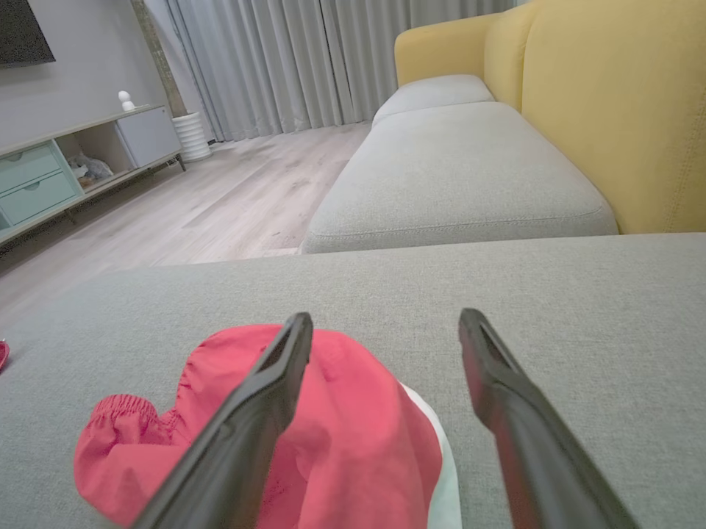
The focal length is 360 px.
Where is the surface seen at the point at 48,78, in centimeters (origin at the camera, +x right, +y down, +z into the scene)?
(-191.4, -116.9, 242.9)

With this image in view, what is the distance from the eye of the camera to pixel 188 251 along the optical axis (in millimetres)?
1624

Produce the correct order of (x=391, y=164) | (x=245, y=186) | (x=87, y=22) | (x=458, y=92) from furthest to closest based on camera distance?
1. (x=87, y=22)
2. (x=245, y=186)
3. (x=458, y=92)
4. (x=391, y=164)

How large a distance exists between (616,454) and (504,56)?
6.258 ft

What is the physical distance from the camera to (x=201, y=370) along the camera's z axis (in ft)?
0.859

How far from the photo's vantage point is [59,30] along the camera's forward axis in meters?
2.519

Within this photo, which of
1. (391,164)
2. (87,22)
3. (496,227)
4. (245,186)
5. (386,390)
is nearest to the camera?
(386,390)

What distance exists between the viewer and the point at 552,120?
1.009m

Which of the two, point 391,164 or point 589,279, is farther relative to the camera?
point 391,164

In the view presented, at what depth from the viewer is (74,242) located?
2.044 m

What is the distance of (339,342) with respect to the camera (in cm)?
24.1

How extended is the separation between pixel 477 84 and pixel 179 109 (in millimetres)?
2594

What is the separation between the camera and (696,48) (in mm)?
425

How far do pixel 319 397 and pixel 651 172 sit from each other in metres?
0.621

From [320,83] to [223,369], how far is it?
3.845 metres

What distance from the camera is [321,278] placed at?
44.4 cm

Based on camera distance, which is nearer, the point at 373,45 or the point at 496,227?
the point at 496,227

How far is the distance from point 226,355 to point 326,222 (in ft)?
1.473

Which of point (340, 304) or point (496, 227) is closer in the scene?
point (340, 304)

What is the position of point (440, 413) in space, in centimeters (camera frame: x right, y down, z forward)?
(6.1, 10.4, 24.2)

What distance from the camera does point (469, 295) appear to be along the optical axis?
34.9 centimetres

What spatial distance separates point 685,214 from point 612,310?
0.335m

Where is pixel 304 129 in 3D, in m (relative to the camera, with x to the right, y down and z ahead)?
(-0.492, -1.371, 3.869)
